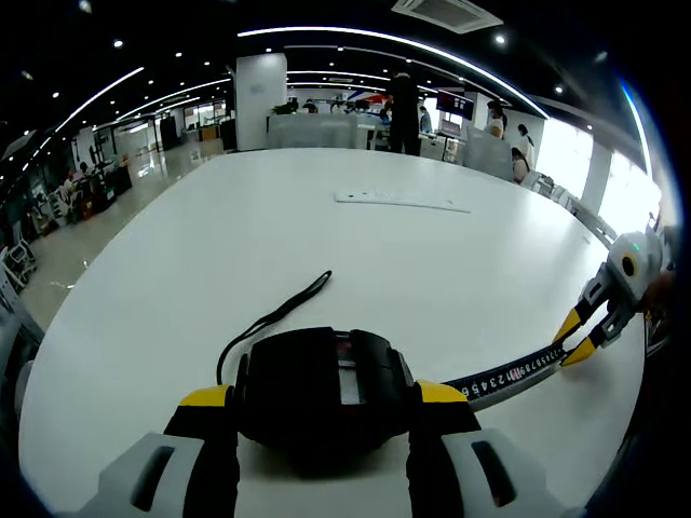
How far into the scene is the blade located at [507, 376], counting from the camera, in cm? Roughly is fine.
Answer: 15
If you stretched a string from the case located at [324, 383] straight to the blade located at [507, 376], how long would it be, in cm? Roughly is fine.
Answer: 18
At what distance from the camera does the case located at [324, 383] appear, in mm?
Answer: 73
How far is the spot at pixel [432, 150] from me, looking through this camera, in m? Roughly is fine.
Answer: 2.96
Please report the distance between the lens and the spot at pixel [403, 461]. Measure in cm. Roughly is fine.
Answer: 11
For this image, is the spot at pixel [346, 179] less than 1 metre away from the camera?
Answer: yes
